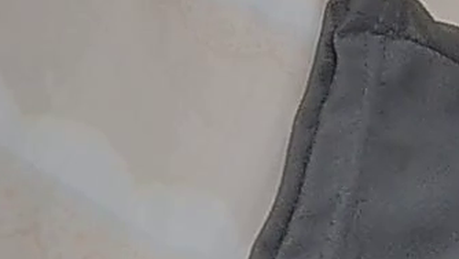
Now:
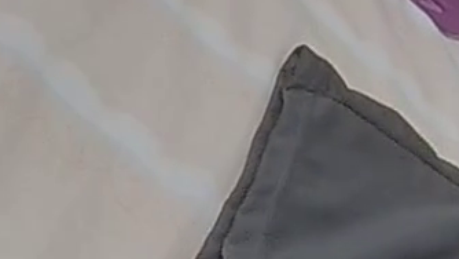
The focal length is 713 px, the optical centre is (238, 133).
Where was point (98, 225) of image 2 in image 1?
out of view
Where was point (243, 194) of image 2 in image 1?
[285, 227]
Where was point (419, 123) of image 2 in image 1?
out of view
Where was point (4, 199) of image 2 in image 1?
out of view
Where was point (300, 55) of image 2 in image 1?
out of view
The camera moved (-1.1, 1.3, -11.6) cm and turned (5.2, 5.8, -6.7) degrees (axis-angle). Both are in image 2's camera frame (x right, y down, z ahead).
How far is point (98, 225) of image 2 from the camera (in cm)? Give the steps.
In image 1: out of view, so can't triangulate
Estimated depth: about 23.6 cm
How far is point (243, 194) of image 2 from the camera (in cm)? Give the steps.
In image 1: (285, 227)
Lens distortion: small
Corrected for the turn = (285, 227) rotated by (-5.2, -5.8, 6.7) degrees = (198, 294)
Disparity in y = 294 - 194 = 100 px
Pixels from centre = 294 - 133 = 161 px
Depth = (focal length * move down - pixels from centre * move ahead) / disparity = (713 * 1.3 - 161 * (-11.6)) / 100 = (926.9 - (-1867.6)) / 100 = 2794.5 / 100 = 27.9 cm
